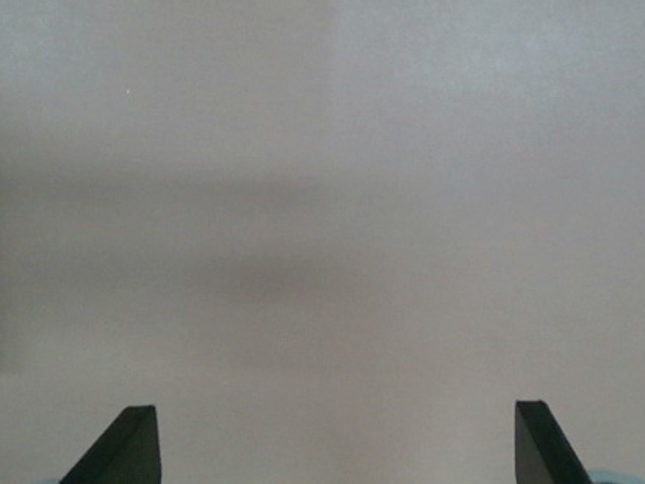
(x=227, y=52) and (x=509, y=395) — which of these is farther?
(x=509, y=395)

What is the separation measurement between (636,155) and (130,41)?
521mm

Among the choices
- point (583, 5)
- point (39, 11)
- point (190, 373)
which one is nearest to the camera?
point (583, 5)

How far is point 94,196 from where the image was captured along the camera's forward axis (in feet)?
2.13

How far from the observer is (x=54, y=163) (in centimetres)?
64.6

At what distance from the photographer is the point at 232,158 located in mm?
626

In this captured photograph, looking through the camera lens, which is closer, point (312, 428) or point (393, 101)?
point (393, 101)

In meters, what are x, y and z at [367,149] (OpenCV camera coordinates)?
(0.046, -0.094, 0.608)

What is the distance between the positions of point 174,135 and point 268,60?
123 millimetres

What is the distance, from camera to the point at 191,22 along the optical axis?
597 millimetres

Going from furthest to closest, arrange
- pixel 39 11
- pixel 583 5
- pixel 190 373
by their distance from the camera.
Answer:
pixel 190 373 > pixel 39 11 > pixel 583 5

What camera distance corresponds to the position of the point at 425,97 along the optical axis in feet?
1.94

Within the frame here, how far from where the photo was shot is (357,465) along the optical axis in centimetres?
69.2

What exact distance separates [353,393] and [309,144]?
27.3 cm

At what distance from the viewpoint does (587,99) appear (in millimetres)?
572

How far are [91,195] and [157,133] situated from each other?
9.7cm

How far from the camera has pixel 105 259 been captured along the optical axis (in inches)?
26.22

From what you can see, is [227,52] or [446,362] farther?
[446,362]

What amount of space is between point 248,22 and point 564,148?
0.34 meters

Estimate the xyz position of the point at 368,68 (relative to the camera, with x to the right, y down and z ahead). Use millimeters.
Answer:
(46, -173, 589)

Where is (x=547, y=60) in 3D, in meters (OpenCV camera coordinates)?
(0.221, -0.179, 0.567)

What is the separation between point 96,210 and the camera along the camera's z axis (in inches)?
25.75

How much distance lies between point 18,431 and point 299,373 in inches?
12.87
